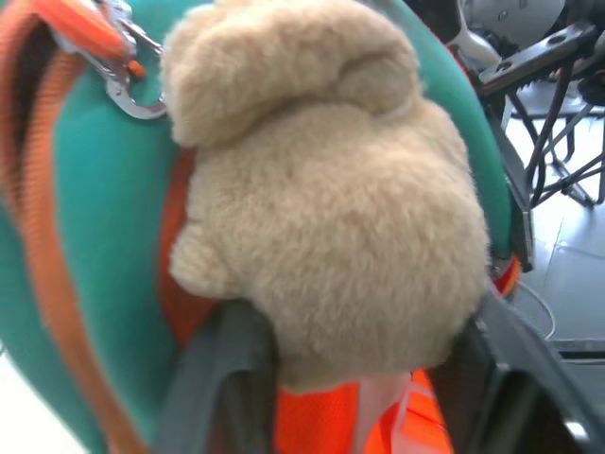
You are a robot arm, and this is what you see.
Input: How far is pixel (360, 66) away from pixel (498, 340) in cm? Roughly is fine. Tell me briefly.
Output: Approximately 5 cm.
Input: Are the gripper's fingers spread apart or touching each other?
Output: They are spread apart, with a gap between them.
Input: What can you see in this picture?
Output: I can see a tan plush toy, a green bag-like item with orange straps, a metal clasp, dark gripper fingers, bright orange material and some black cables.
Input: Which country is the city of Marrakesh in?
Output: Morocco
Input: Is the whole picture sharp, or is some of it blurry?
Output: Some of it is blurry, especially the dark fingers near the bottom of the picture.
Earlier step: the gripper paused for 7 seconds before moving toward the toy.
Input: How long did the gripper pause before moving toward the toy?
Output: It paused for 7 seconds.
